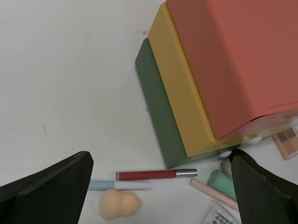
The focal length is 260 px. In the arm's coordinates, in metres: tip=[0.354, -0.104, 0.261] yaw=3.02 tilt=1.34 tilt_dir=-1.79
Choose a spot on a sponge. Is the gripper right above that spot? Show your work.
Sponge: at (118, 203)
Going straight down, the gripper lands at: (99, 209)
Offset right in the image ≈ 0.021 m
Offset up in the image ≈ 0.007 m
Image right, in the arm's axes = (cos(yaw), sin(yaw)) = (cos(3.02), sin(3.02)) = (-0.993, 0.121)
Image up, in the arm's axes = (-sin(yaw), cos(yaw)) = (-0.121, -0.993)
Move = offset right × image right + offset up × image up = 0.021 × (-0.993, 0.121) + 0.007 × (-0.121, -0.993) = (-0.022, -0.004) m
New position = tip + move = (0.354, -0.104) + (-0.022, -0.004) = (0.332, -0.108) m
Length of the move = √((-0.022)² + (-0.004)²) = 0.022 m
Lined up (within 0.02 m)? 0.022 ≥ 0.02, so no
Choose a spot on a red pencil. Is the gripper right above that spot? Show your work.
Red pencil: at (156, 175)
Going straight down, the gripper lands at: (99, 209)
Offset right in the image ≈ 0.080 m
Offset up in the image ≈ 0.057 m
Image right, in the arm's axes = (cos(yaw), sin(yaw)) = (cos(3.02), sin(3.02)) = (-0.993, 0.121)
Image up, in the arm's axes = (-sin(yaw), cos(yaw)) = (-0.121, -0.993)
Move = offset right × image right + offset up × image up = 0.080 × (-0.993, 0.121) + 0.057 × (-0.121, -0.993) = (-0.086, -0.047) m
New position = tip + move = (0.354, -0.104) + (-0.086, -0.047) = (0.268, -0.151) m
Length of the move = √((-0.086)² + (-0.047)²) = 0.098 m
Lined up (within 0.02 m)? 0.098 ≥ 0.02, so no
